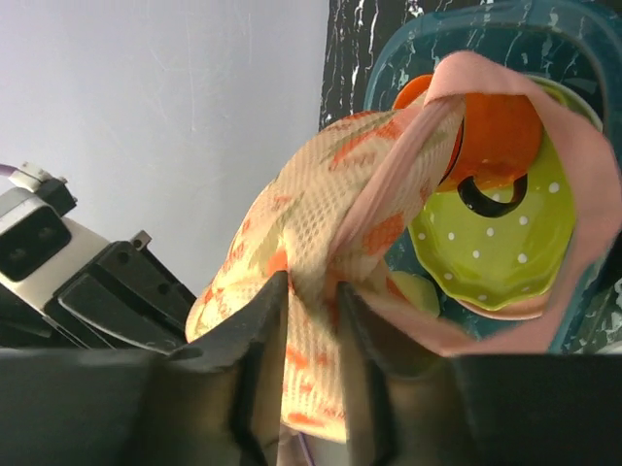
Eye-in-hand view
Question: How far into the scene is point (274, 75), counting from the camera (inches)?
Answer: Approx. 26.9 in.

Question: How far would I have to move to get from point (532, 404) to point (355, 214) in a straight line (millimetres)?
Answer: Approx. 108 mm.

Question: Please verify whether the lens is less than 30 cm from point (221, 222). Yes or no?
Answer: No.

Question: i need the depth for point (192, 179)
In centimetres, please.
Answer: Approx. 70.3 cm.

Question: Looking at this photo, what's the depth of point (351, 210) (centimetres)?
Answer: Approx. 13.8 cm.

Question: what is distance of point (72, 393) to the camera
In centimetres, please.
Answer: Approx. 3.2 cm.

